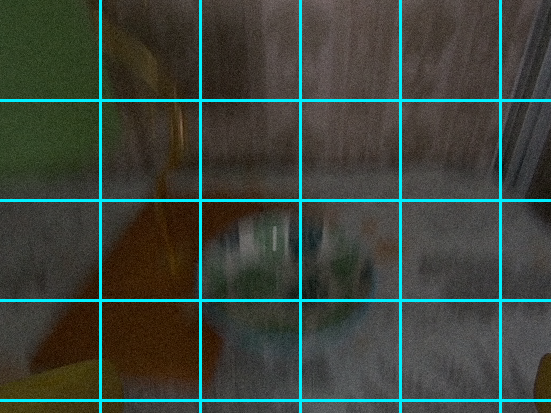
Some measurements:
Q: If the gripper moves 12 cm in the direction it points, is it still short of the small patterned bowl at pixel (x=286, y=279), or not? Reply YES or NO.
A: YES
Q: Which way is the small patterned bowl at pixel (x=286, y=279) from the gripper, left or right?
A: Left
